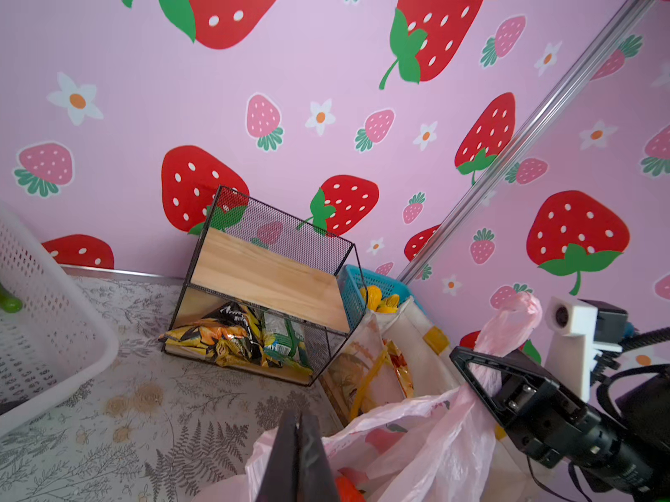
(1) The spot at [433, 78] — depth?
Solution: 619 millimeters
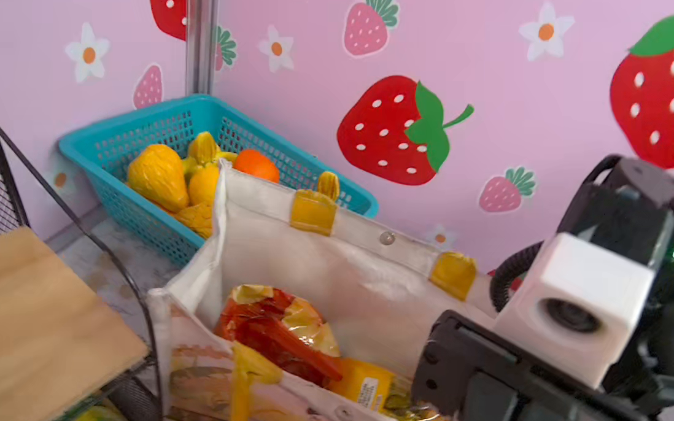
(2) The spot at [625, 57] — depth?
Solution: 526 millimeters
